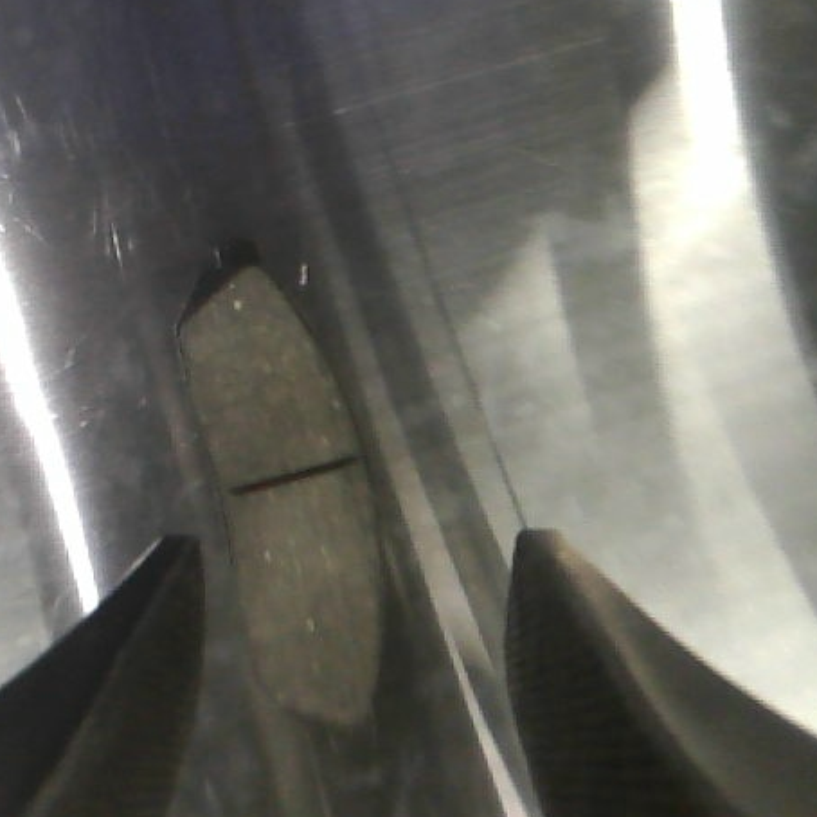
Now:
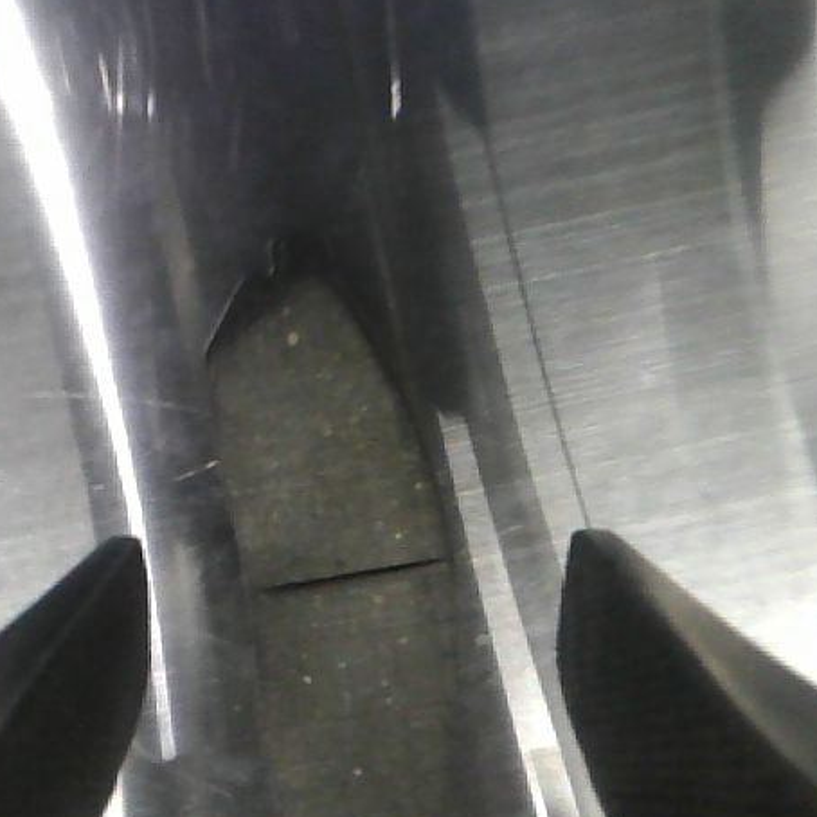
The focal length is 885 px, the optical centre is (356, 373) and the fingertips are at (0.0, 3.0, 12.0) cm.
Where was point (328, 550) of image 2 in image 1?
[275, 457]
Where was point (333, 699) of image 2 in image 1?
[288, 569]
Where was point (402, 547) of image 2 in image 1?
[328, 450]
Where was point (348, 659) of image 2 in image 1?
[296, 538]
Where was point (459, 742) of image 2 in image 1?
[386, 601]
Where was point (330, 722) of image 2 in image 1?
[287, 588]
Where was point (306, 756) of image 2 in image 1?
[272, 616]
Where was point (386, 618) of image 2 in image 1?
[321, 504]
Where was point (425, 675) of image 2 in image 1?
[354, 545]
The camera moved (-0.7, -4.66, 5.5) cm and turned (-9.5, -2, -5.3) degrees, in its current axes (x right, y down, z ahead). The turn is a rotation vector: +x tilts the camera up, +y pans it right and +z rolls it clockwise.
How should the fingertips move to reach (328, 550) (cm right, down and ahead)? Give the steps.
Match in image 1: (275, 457)
Lens distortion: small
Without the rotation = (275, 457) rotated by (9.5, 2, 5.3) degrees = (306, 304)
Disparity in y = 304 - 550 = -246 px
Pixels from centre = 304 - 373 = -69 px
Depth = (focal length * move down - pixels from centre * move ahead) / disparity = (885 * (-4.66) - (-69) * 5.5) / (-246) = (-4124.1 - (-379.5)) / (-246) = -3744.6 / (-246) = 15.2 cm
Right of the camera = (x - centre x) * depth / focal length = (328 - 356) * 15.2 / 885 = -0.5 cm
Down from the camera = (y - centre y) * depth / focal length = (550 - 373) * 15.2 / 885 = 3.0 cm
From the fingertips = (right, down, depth) - fingertips = (-0.5, 3.0, 15.2) - (0.0, 3.0, 12.0) = (-0.5, 0.0, 3.2) cm
If I closed now, would that point be between the fingertips? no
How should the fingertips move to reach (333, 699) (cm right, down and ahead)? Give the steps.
Match in image 1: (288, 569)
Lens distortion: small
Without the rotation = (288, 569) rotated by (9.5, 2, 5.3) degrees = (309, 414)
Disparity in y = 414 - 699 = -285 px
Pixels from centre = 414 - 373 = 41 px
Depth = (focal length * move down - pixels from centre * move ahead) / disparity = (885 * (-4.66) - 41 * 5.5) / (-285) = (-4124.1 - 225.5) / (-285) = -4349.6 / (-285) = 15.3 cm
Right of the camera = (x - centre x) * depth / focal length = (333 - 356) * 15.3 / 885 = -0.4 cm
Down from the camera = (y - centre y) * depth / focal length = (699 - 373) * 15.3 / 885 = 5.6 cm
From the fingertips = (right, down, depth) - fingertips = (-0.4, 5.6, 15.3) - (0.0, 3.0, 12.0) = (-0.4, 2.6, 3.3) cm
If I closed now, would that point be between the fingertips? no
